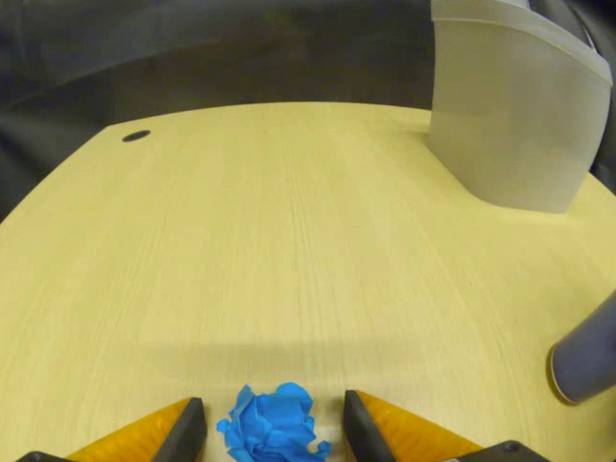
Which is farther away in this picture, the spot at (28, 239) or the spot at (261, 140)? spot at (261, 140)
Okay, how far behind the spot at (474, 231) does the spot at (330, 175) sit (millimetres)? 69
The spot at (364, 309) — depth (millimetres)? 192
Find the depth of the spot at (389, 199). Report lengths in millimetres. 304
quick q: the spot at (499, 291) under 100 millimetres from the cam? No.
